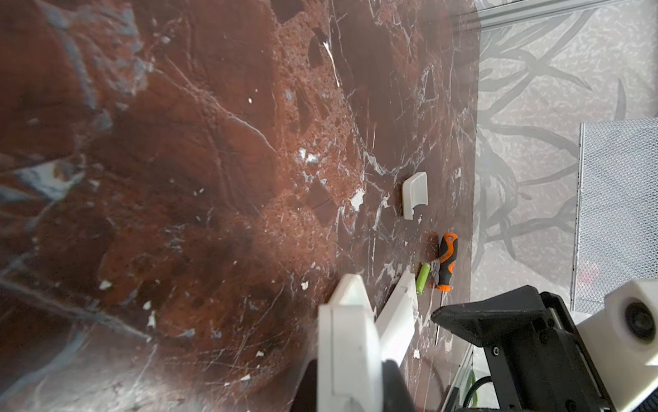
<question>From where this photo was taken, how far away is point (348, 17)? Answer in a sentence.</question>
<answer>I'd estimate 0.211 m.</answer>
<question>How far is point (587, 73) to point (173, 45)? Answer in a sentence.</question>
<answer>The distance is about 0.812 m.</answer>
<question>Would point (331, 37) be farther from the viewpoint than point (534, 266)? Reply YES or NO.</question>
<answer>NO</answer>
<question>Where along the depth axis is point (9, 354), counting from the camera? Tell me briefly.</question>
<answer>Maybe 0.086 m.</answer>
